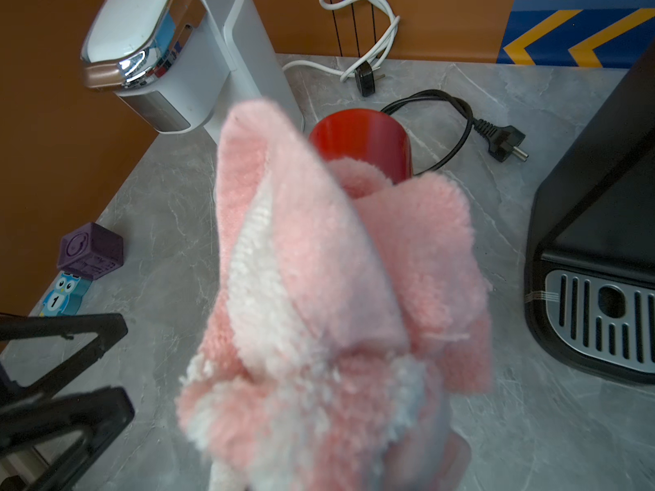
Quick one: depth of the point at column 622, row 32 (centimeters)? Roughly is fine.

Its depth is about 35 centimeters.

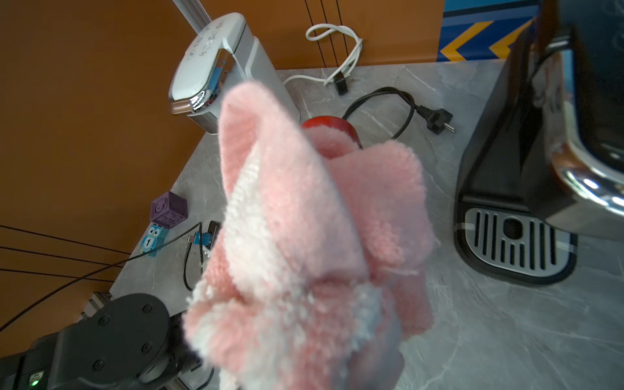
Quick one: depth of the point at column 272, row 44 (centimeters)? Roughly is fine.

Its depth is about 63 centimeters.

